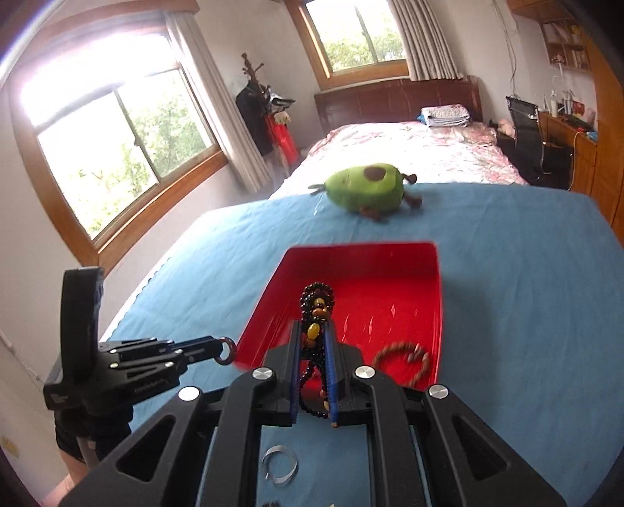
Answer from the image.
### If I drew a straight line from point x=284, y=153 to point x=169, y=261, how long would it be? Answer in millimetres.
1871 millimetres

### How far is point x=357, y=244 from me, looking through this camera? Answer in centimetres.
37.8 centimetres

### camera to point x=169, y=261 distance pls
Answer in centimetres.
75.7 centimetres

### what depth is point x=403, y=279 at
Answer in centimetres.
37.9 centimetres

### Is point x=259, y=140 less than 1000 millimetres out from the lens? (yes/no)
no

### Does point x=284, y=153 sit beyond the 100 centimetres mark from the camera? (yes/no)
yes

